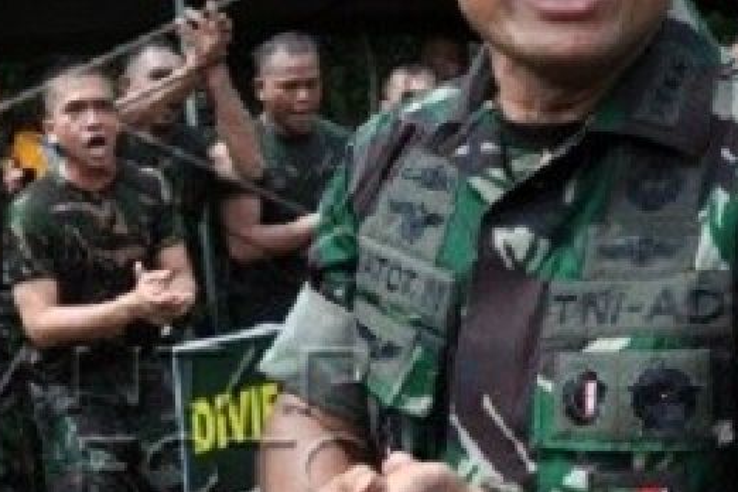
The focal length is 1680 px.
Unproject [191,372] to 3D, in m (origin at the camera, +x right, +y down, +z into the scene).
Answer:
(-0.44, 0.31, 4.11)

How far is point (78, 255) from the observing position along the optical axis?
4.94 metres

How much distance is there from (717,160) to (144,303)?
360cm

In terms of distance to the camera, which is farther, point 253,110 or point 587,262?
point 253,110

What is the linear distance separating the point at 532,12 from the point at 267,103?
477 cm

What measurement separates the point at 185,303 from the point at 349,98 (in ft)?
26.3

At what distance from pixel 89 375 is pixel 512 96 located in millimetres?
3667

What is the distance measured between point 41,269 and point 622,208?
3.78 meters

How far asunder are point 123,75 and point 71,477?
6.18ft

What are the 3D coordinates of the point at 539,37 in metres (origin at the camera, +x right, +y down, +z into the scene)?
(0.13, -0.17, 1.34)

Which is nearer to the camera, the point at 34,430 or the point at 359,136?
the point at 359,136

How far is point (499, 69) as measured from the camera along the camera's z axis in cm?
147

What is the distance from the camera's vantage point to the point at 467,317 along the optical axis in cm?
138

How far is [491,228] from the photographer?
4.57 feet

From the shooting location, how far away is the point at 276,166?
5.96m

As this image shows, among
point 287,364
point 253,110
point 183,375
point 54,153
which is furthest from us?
point 253,110

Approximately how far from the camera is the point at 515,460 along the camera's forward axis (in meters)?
1.34

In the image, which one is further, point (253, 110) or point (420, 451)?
point (253, 110)

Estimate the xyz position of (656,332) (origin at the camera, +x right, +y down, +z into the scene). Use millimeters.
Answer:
(211, 64, 1262)

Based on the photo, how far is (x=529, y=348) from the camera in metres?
1.34

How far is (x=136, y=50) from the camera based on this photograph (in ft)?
19.2

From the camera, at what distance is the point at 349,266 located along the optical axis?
1547 mm

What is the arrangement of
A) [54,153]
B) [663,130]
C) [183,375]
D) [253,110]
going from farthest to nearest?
1. [253,110]
2. [54,153]
3. [183,375]
4. [663,130]
